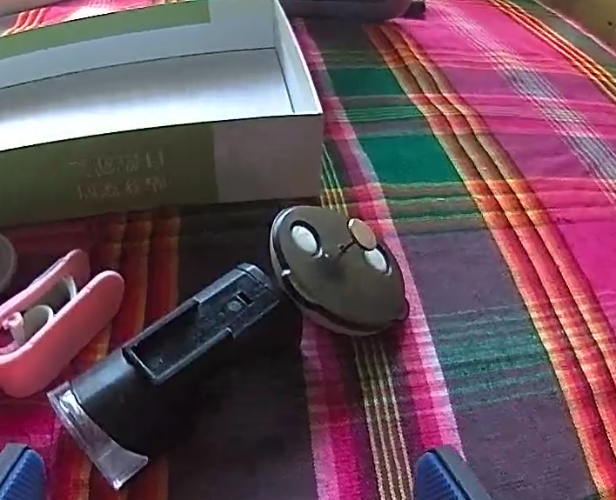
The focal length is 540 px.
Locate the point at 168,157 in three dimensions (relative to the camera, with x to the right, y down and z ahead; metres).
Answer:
(-0.046, -0.032, 0.176)

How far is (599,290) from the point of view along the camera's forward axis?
17.1cm

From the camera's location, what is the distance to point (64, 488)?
116mm

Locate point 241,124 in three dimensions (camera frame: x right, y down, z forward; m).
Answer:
(-0.021, -0.041, 0.172)

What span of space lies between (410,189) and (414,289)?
5.2 cm

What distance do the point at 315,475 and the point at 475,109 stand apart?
20.3 cm

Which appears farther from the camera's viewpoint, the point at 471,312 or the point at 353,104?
the point at 353,104

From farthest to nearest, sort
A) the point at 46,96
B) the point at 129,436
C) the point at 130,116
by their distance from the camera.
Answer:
the point at 46,96
the point at 130,116
the point at 129,436

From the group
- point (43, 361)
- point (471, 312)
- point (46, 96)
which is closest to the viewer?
point (43, 361)

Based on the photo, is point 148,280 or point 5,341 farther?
point 148,280

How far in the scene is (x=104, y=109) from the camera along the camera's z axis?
25.0 centimetres

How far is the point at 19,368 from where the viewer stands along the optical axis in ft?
0.419

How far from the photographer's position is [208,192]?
0.188m

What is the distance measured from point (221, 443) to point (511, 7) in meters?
0.440

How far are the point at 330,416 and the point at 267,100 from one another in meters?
0.165

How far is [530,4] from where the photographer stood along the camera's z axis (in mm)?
430

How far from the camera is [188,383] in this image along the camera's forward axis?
121mm

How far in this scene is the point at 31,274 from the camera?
0.170 m

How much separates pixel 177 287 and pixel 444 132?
143 millimetres

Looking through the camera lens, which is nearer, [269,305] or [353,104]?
[269,305]

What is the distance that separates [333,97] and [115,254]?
0.138 m

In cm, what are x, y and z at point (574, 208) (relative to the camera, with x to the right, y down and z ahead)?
(11.2, -2.0, 20.4)

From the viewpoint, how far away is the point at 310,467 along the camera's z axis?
0.409ft
